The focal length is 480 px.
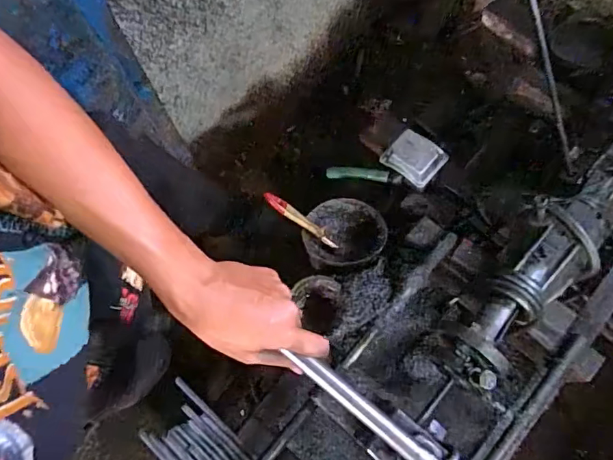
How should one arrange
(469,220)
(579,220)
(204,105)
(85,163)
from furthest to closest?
(204,105), (469,220), (579,220), (85,163)

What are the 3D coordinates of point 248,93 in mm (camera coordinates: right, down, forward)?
(-160, -377, 1335)

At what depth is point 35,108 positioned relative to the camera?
1.053 feet

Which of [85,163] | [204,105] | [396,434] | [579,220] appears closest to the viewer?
[85,163]

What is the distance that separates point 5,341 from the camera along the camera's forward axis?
0.31 metres

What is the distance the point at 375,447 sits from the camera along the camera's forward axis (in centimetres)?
48.4

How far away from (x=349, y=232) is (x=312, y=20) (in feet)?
2.58

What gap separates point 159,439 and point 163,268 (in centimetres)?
37.4

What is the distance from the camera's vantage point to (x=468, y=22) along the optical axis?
1.42 metres

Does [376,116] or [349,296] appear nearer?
[349,296]

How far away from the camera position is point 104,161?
1.174 ft

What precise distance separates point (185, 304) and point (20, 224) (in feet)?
0.43

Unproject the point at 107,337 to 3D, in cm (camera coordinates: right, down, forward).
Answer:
(-21.0, 11.3, 51.0)

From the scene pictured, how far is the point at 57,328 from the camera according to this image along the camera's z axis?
0.37 metres

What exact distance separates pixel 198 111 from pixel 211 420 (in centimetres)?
79.4

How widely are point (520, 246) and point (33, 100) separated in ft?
1.86

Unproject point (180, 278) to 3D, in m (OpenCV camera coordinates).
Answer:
(-0.101, 0.039, 0.390)

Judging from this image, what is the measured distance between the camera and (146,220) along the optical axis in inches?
14.78

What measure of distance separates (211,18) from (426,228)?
2.179ft

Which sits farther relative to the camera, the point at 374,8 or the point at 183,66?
the point at 374,8

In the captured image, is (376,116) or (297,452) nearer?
(297,452)

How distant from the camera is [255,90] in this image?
1.34 m

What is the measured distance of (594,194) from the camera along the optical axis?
1.924ft
